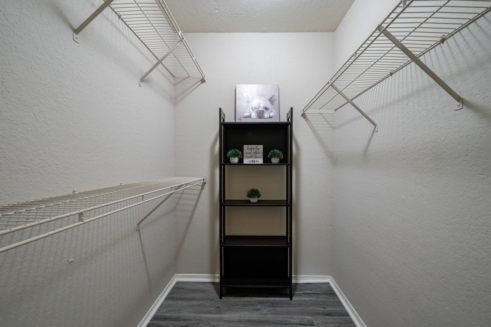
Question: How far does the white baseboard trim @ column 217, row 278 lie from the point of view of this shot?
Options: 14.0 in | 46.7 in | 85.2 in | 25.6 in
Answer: 85.2 in

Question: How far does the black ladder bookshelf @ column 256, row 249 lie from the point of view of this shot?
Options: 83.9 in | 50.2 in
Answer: 83.9 in

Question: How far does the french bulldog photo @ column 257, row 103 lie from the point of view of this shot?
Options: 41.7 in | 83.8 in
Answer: 83.8 in

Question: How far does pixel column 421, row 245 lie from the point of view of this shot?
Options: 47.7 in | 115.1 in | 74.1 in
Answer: 47.7 in

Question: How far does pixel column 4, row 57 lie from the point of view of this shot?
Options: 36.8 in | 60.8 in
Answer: 36.8 in

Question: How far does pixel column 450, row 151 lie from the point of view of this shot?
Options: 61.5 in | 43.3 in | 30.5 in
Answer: 43.3 in

